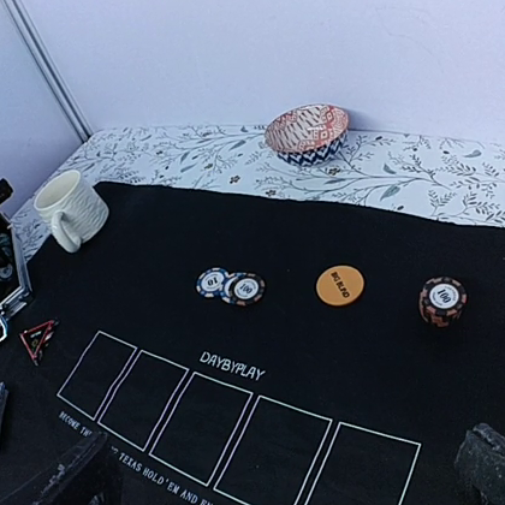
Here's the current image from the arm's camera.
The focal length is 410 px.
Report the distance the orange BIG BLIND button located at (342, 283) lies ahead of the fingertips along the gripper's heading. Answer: Approximately 11.6 in.
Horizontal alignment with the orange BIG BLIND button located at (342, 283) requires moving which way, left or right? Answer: Right for the orange BIG BLIND button located at (342, 283).
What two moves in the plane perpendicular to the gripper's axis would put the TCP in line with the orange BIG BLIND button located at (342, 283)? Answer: The in-plane displacement from the gripper axis to the orange BIG BLIND button located at (342, 283) amounts to 2.3 in right and 4.7 in down.
